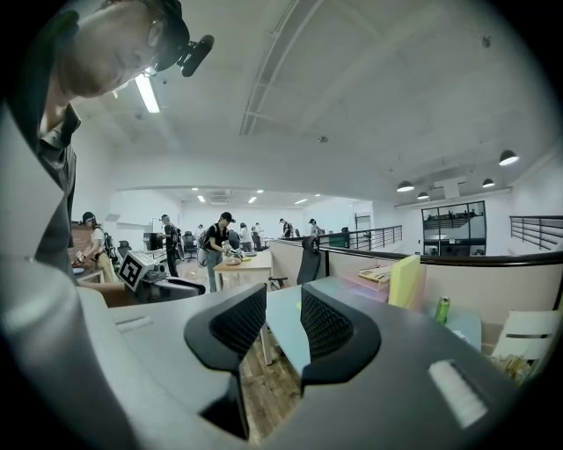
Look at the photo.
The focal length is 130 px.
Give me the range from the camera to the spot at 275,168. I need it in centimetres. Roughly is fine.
295 centimetres

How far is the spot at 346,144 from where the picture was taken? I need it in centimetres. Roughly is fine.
317 centimetres

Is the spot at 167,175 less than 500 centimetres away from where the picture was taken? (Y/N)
Y

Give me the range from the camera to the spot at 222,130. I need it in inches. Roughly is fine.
97 inches

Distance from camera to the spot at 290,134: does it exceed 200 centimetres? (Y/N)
Y

